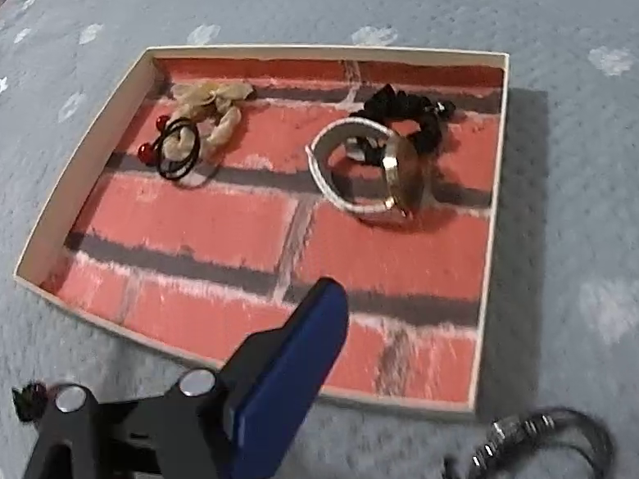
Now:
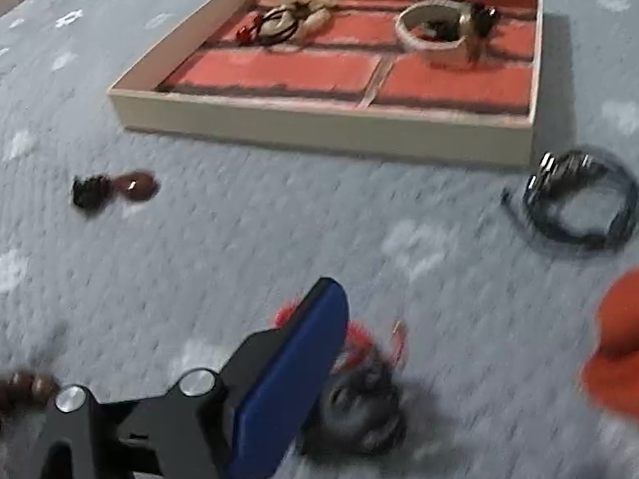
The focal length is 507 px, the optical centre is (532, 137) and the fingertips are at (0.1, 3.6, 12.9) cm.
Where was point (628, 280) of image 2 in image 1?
out of view
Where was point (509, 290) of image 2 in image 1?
out of view
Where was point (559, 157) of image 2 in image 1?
[512, 424]
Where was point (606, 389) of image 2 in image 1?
out of view
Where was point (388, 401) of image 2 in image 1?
out of view
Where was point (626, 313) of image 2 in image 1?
out of view
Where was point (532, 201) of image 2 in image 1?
[478, 477]
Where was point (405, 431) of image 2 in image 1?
out of view
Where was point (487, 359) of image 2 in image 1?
out of view
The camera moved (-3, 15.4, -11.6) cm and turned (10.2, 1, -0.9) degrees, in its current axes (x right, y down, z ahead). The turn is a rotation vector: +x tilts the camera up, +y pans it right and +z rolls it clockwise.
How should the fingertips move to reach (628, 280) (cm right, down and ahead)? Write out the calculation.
Match in image 1: out of view, so can't triangulate
Depth ~ 21.0 cm
Right of the camera ~ 4.1 cm
Down from the camera ~ 6.2 cm
Offset = (right, down, depth) - fingertips = (4.1, 6.2, 21.0) - (0.1, 3.6, 12.9) = (4.0, 2.6, 8.1) cm
Between the fingers? no
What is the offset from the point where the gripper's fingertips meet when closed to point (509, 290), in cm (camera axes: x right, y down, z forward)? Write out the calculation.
Match in image 1: out of view, so can't triangulate
Depth ~ 23.8 cm
Right of the camera ~ -1.1 cm
Down from the camera ~ 7.4 cm
Offset = (right, down, depth) - fingertips = (-1.1, 7.4, 23.8) - (0.1, 3.6, 12.9) = (-1.2, 3.8, 10.9) cm
Between the fingers? no
